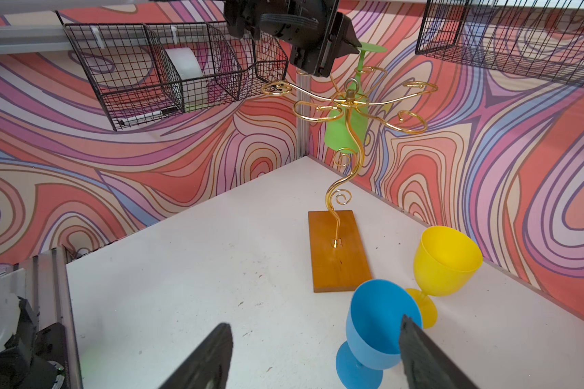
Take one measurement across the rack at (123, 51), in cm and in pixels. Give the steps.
True size ≈ 17.1 cm
Edge pixels: (175, 24), (176, 113)
Size in pixels = √((176 - 175)² + (113 - 24)²) = 89 px
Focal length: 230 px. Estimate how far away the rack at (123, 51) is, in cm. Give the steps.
Depth = focal length · true size / size in pixels = 230 · 17.1 / 89 = 44.2 cm
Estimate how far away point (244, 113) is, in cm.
69.2
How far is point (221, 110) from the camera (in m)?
0.644
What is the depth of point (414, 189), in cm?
64.3
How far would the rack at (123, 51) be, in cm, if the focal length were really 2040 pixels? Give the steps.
Depth = focal length · true size / size in pixels = 2040 · 17.1 / 89 = 392.0 cm
